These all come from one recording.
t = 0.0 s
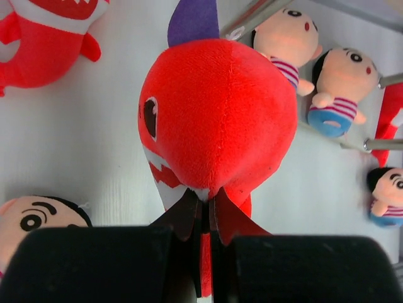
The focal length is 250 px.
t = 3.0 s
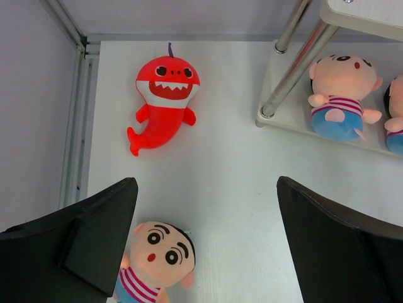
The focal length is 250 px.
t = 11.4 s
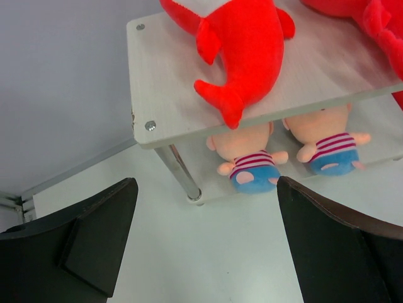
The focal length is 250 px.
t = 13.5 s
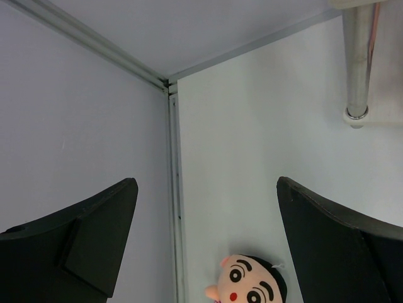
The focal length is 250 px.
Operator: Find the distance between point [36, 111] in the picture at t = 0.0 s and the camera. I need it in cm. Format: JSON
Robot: {"value_cm": 37.2}
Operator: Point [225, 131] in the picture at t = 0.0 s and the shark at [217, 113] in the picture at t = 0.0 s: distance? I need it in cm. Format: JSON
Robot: {"value_cm": 0.9}
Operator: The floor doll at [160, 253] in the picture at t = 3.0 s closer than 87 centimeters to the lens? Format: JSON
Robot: {"value": true}
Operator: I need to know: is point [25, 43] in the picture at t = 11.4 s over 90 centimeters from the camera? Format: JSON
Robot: {"value": false}
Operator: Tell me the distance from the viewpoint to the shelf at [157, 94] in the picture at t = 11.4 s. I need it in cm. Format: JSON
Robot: {"value_cm": 27.7}
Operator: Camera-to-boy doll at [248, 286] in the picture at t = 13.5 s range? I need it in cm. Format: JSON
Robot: {"value_cm": 39.3}
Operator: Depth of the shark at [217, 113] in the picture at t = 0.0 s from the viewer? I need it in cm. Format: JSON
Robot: {"value_cm": 11.5}
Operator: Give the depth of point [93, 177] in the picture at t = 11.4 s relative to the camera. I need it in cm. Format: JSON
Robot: {"value_cm": 63.9}
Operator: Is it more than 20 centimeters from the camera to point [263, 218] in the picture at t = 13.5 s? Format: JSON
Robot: {"value": true}
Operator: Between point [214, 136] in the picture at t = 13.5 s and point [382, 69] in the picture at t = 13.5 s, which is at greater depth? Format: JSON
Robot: {"value": "point [214, 136] in the picture at t = 13.5 s"}
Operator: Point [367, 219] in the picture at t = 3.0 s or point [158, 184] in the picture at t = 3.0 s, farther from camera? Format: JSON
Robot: {"value": "point [158, 184] in the picture at t = 3.0 s"}
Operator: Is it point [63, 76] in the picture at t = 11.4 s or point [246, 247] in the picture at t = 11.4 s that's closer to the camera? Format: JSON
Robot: {"value": "point [63, 76] in the picture at t = 11.4 s"}
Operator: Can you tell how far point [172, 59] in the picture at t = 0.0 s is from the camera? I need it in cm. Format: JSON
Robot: {"value_cm": 12.9}
